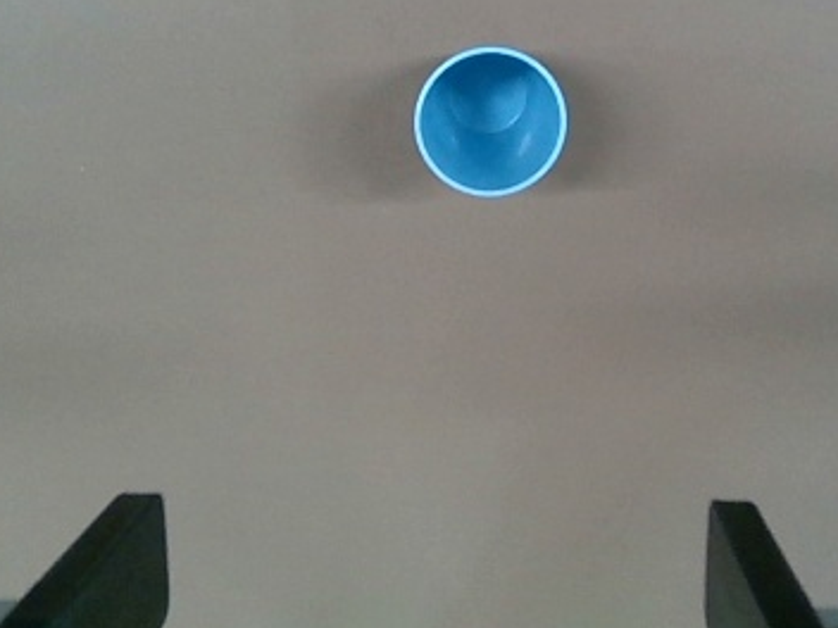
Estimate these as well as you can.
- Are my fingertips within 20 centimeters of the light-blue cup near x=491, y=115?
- no
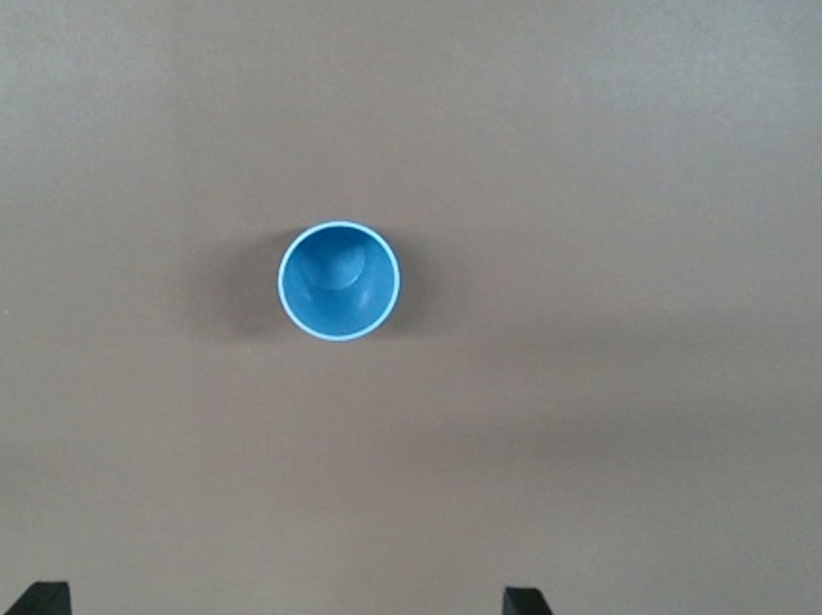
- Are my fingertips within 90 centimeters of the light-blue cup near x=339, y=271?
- yes
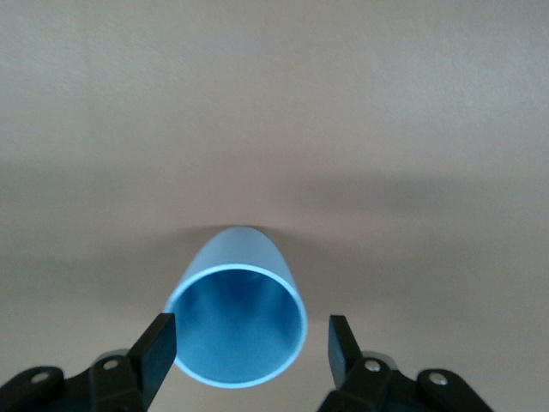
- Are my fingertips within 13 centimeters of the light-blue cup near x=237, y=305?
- yes
